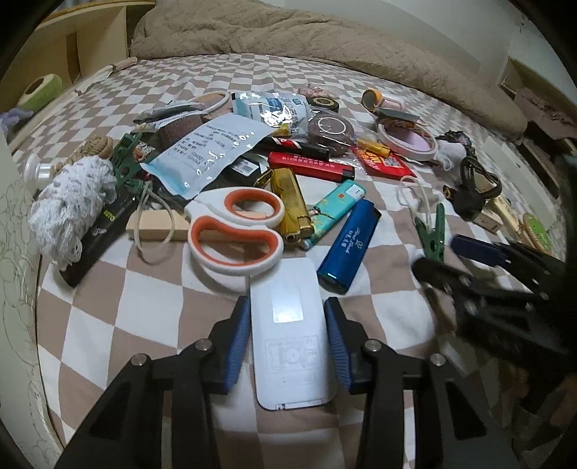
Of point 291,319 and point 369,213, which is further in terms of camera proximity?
point 369,213

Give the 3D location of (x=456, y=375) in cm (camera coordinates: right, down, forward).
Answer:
(6.1, 4.6, 5.2)

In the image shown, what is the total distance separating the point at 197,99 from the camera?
0.245 metres

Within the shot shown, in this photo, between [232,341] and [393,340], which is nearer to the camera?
[232,341]

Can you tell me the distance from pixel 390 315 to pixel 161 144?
0.234 metres

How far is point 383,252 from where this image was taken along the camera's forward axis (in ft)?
0.490

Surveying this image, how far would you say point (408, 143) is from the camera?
9.81 inches

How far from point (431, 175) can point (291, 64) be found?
0.499m

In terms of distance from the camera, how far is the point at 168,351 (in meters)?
0.092

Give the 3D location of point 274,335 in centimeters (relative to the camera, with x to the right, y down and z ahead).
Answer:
(-0.6, 4.4, 10.5)

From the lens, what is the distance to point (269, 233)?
4.94 inches

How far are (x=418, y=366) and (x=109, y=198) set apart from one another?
200 mm

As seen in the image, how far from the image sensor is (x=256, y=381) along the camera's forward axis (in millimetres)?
91

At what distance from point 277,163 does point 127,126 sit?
8.69 inches

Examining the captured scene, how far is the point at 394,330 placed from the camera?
11.6 centimetres

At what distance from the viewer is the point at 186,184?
0.138 metres

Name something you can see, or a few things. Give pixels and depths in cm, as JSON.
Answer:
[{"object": "white sheathed scissors", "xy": [233, 267], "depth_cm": 11.2}, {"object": "bed", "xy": [108, 310], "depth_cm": 9.4}]

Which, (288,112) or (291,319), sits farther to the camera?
(288,112)
